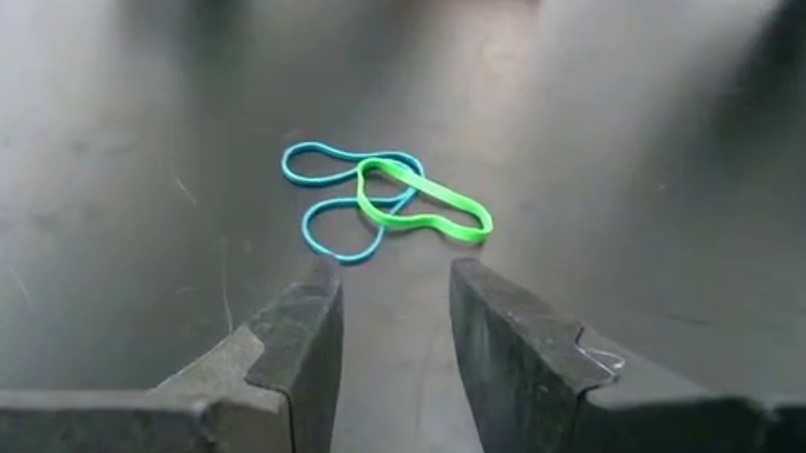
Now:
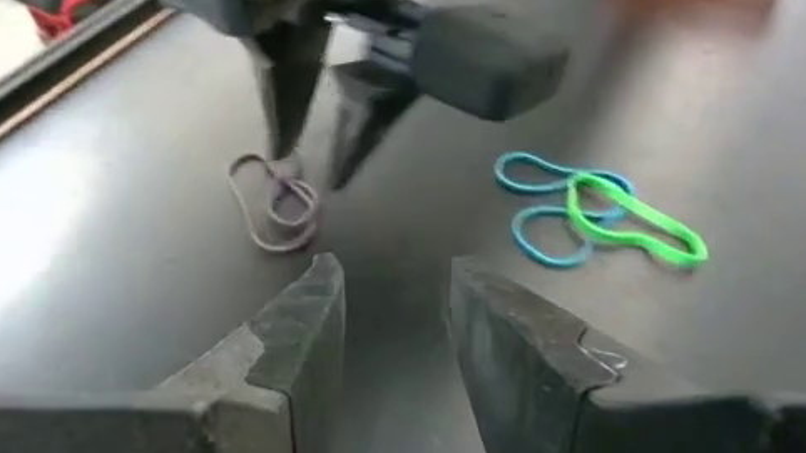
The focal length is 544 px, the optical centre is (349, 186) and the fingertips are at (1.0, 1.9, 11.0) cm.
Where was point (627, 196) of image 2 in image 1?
[417, 176]
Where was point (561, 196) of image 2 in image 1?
[351, 184]
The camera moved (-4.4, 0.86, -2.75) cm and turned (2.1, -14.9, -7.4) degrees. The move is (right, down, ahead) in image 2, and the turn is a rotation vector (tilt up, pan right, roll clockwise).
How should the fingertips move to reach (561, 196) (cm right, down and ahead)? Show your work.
In image 1: (351, 184)
Lens distortion: small
With the camera's turn undone = (351, 184) rotated by (-2.1, 14.9, 7.4) degrees = (494, 214)
Shift in x = 494 − 561 = -67 px
Pixels from centre = 494 − 349 = 145 px
Depth = (focal length × move right − pixels from centre × move ahead) ÷ shift = (544 × (-4.4) − 145 × (-2.75)) ÷ (-67) = (-2393.6 − (-398.75)) ÷ (-67) = -1994.85 ÷ (-67) = 29.8 cm
Right of the camera = (x − centre x) × depth ÷ focal length = (561 − 349) × 29.8 ÷ 544 = 11.6 cm
Down from the camera = (y − centre y) × depth ÷ focal length = (196 − 186) × 29.8 ÷ 544 = 0.5 cm
Offset = (right, down, depth) − fingertips = (11.6, 0.5, 29.8) − (1.0, 1.9, 11.0) = (10.6, -1.4, 18.8) cm
Between the fingers? no
